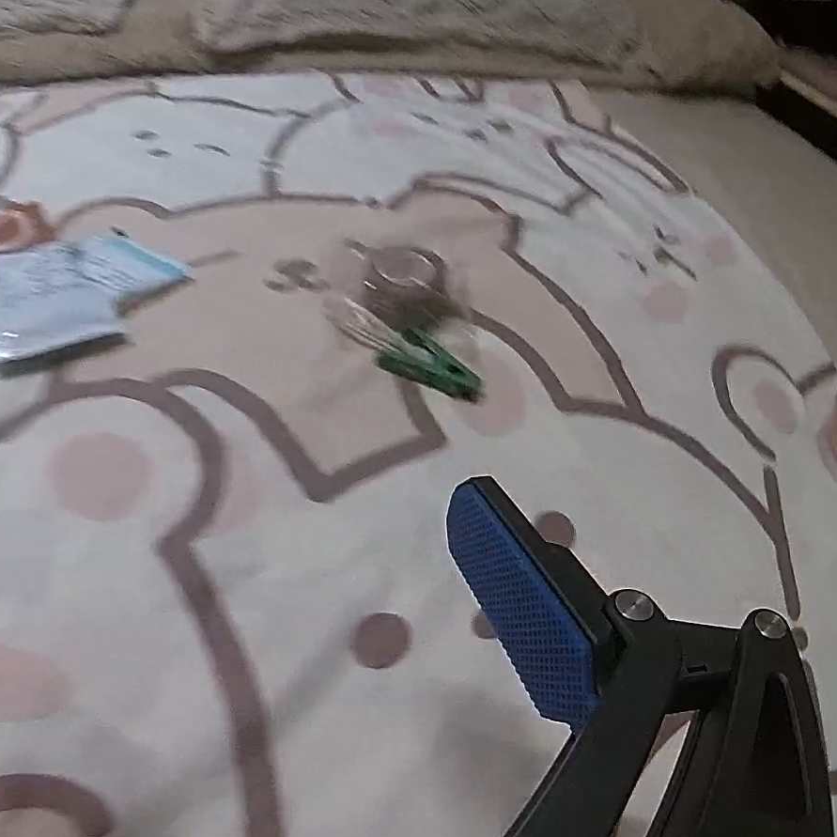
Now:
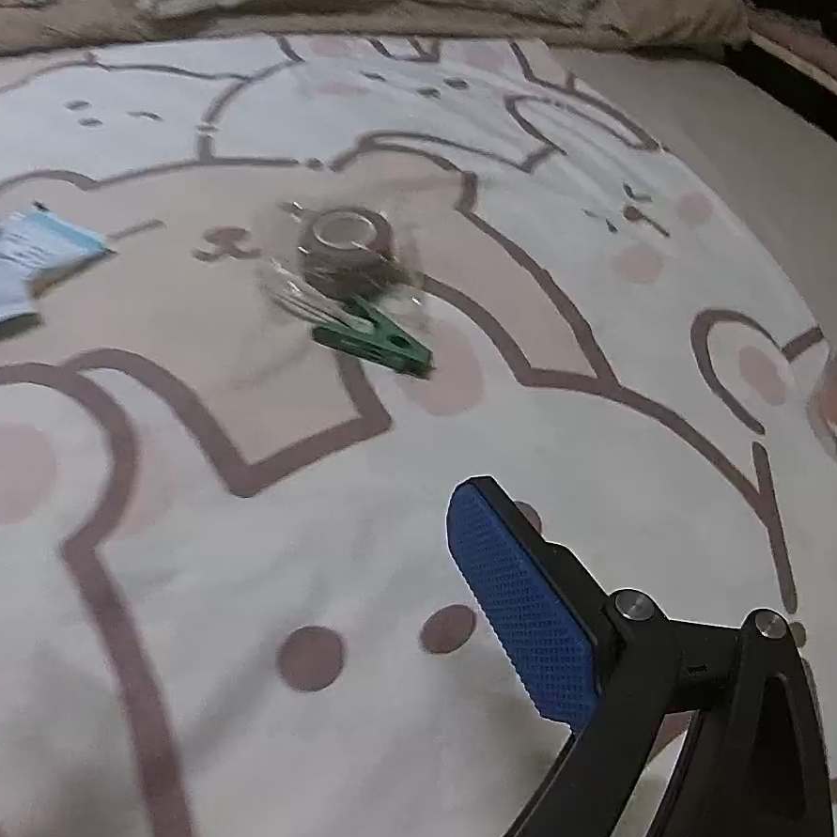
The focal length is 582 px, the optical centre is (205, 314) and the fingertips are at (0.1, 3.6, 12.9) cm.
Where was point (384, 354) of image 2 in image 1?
[439, 381]
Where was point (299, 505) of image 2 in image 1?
[368, 510]
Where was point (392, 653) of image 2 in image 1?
[449, 636]
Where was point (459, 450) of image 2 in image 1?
[503, 467]
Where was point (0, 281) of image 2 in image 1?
[88, 301]
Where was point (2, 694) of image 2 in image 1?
[102, 673]
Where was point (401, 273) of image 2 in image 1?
[455, 308]
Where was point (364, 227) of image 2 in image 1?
[423, 266]
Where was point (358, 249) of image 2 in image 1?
[416, 284]
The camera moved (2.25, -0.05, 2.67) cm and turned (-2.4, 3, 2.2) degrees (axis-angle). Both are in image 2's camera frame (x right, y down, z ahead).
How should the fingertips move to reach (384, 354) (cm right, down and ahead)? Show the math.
Same point in image 1: (439, 381)
Lens distortion: too large to triangulate
Depth ~ 23.5 cm
Right of the camera ~ 7.5 cm
Down from the camera ~ 1.7 cm
From the fingertips = (right, down, depth) - fingertips = (7.5, 1.7, 23.5) - (0.1, 3.6, 12.9) = (7.4, -1.9, 10.6) cm
Between the fingers? no
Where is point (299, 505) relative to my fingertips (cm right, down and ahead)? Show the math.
Same point in image 1: (368, 510)
Lens distortion: too large to triangulate
Depth ~ 18.8 cm
Right of the camera ~ 3.2 cm
Down from the camera ~ 6.5 cm
From the fingertips = (right, down, depth) - fingertips = (3.2, 6.5, 18.8) - (0.1, 3.6, 12.9) = (3.1, 2.9, 5.9) cm
Between the fingers? no
